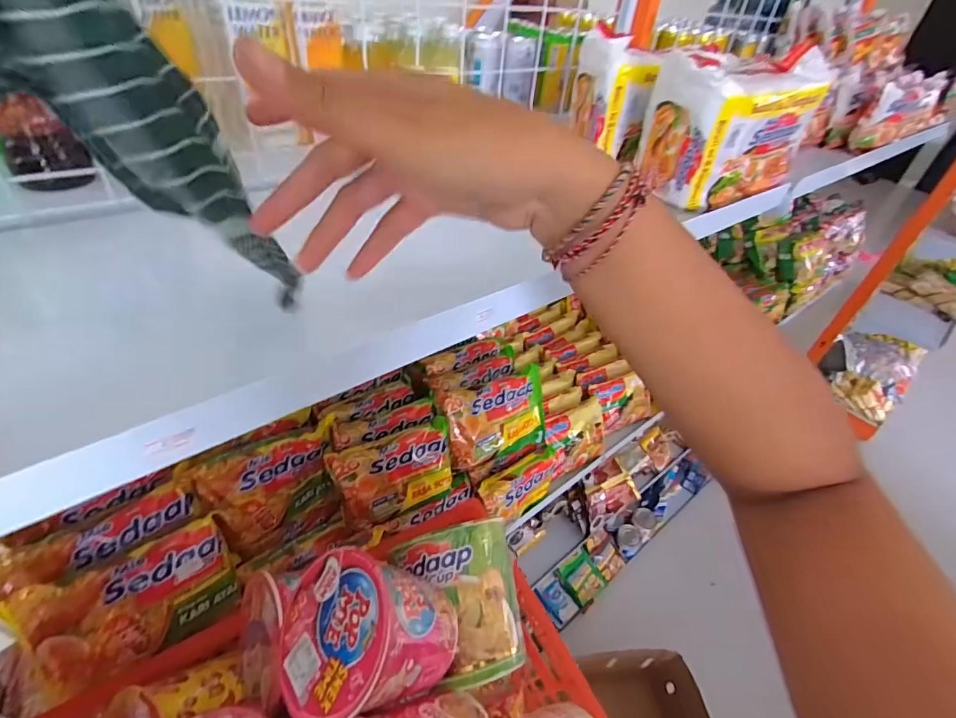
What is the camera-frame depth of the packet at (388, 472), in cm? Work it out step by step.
Opposite edges: (334, 486), (448, 448)
Real size across the view ≈ 13.7 cm
Apparent size = √((448 - 334)² + (486 - 448)²) = 120 px
Focal length ≈ 450 px
Distance = focal length · real size / apparent size = 450 · 13.7 / 120 = 51.4 cm
